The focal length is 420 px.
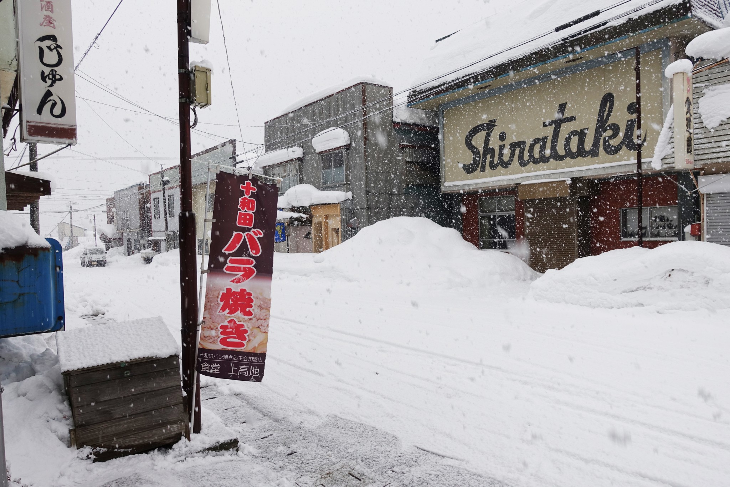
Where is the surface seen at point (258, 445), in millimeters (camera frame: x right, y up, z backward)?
(-1067, -2012, -4164)

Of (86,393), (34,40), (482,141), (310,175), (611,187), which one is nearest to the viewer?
(86,393)

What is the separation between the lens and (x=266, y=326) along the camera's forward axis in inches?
168

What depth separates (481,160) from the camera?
17359 mm

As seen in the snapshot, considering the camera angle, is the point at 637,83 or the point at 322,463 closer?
the point at 322,463

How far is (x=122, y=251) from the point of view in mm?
54969

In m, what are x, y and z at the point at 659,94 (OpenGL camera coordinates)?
(8.87, 4.49, -12.56)

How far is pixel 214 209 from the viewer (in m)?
4.07

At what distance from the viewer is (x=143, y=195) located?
4797 cm

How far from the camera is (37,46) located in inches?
245

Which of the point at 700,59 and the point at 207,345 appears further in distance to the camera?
the point at 700,59

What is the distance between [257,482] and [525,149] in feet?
50.2

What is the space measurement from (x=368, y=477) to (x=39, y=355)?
13.1 feet

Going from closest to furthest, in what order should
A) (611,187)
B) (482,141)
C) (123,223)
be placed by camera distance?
(611,187) < (482,141) < (123,223)

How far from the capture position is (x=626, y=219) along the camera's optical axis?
1442 centimetres

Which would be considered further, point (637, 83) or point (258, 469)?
point (637, 83)

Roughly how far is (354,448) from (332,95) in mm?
21510

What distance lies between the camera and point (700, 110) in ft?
36.1

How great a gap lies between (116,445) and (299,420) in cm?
180

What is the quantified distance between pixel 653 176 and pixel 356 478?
14.3 m

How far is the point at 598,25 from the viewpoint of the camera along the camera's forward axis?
12.8m

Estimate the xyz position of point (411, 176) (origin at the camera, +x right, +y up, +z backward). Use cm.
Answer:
(243, 345, -2159)

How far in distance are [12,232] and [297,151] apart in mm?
21394
